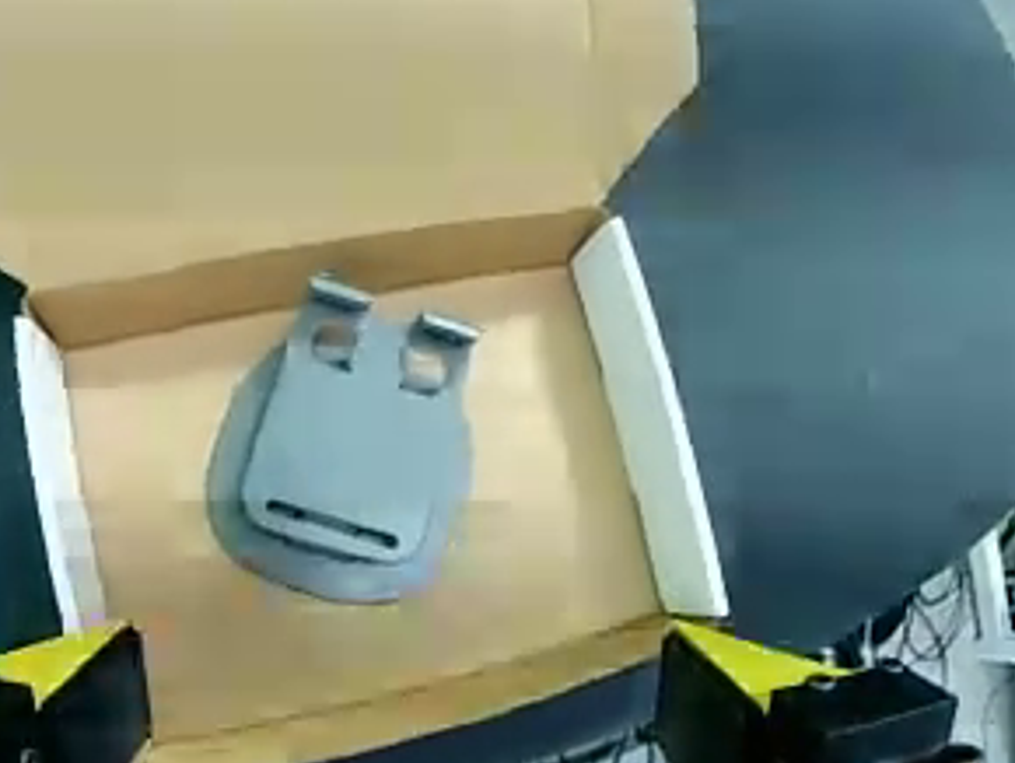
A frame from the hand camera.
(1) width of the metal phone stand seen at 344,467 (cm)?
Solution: 8.3 cm.
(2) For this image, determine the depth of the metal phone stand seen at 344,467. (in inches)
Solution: 8.7 in.
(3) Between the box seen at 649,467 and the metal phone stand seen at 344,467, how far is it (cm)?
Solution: 10.3 cm.
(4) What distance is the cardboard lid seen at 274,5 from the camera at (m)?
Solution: 0.193 m.
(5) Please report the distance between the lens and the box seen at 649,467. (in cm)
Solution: 24.2 cm.
